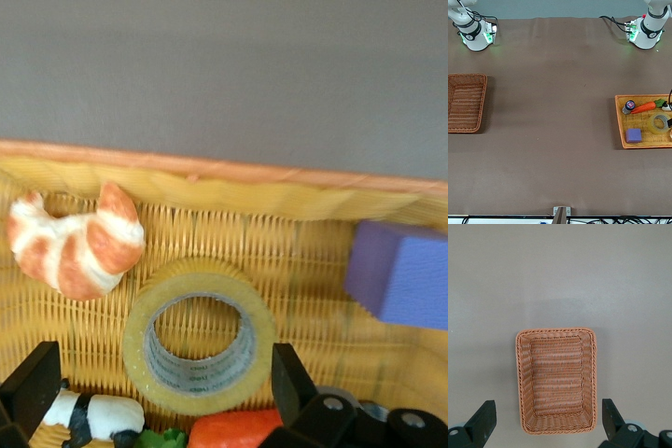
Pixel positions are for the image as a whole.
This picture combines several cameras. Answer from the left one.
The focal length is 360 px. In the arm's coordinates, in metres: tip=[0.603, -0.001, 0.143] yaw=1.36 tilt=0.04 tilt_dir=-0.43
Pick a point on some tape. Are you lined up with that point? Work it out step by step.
Tape: pixel (200, 337)
Where the gripper would land: (175, 299)
Gap right in the picture ≈ 0.018 m
Gap up in the picture ≈ -0.051 m
Picture right, in the arm's axes = (cos(yaw), sin(yaw)) = (cos(1.36), sin(1.36)) = (0.209, 0.978)
Picture up, in the arm's axes = (-sin(yaw), cos(yaw)) = (-0.978, 0.209)
Move = gap right × picture right + gap up × picture up = 0.018 × (0.209, 0.978) + (-0.051) × (-0.978, 0.209) = (0.054, 0.007) m
Target = tip + move = (0.603, -0.001) + (0.054, 0.007) = (0.657, 0.006) m
Length of the move = √(0.054² + 0.007²) = 0.054 m
Lined up (within 0.02 m)? 0.054 ≥ 0.02, so no
